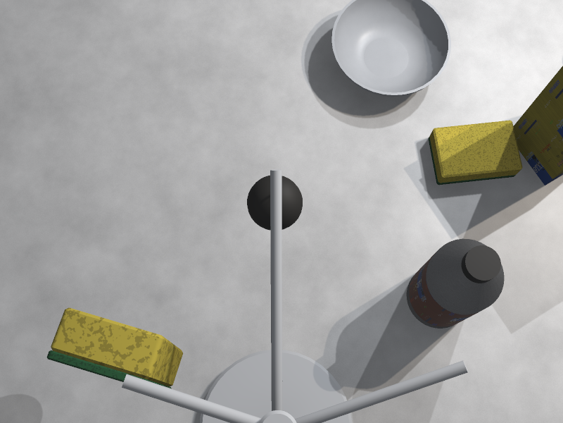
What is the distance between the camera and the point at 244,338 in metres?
0.736

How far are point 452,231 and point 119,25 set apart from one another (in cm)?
45.6

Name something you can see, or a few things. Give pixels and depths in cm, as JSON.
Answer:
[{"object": "ball", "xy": [263, 202], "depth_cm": 48.5}, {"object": "bowl", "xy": [391, 45], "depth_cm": 83.1}]

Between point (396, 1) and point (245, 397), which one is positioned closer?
point (245, 397)

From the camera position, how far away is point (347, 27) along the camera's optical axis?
2.682 feet

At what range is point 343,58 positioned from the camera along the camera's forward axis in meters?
0.809

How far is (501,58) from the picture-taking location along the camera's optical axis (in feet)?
2.732

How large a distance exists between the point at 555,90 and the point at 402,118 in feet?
0.594

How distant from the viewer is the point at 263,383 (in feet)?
2.330

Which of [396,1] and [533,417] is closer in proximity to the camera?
[533,417]

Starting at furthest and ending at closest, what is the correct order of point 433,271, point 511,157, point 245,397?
point 511,157 > point 245,397 > point 433,271

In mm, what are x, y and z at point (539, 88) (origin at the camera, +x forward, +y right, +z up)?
(822, 300, 143)

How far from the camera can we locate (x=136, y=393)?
2.361 ft

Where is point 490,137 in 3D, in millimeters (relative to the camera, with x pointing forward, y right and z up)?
(774, 229, 81)

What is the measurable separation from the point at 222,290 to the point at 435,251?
234mm

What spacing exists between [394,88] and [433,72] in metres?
0.047

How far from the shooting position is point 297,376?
2.338 feet

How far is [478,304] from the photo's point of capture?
62.4 centimetres
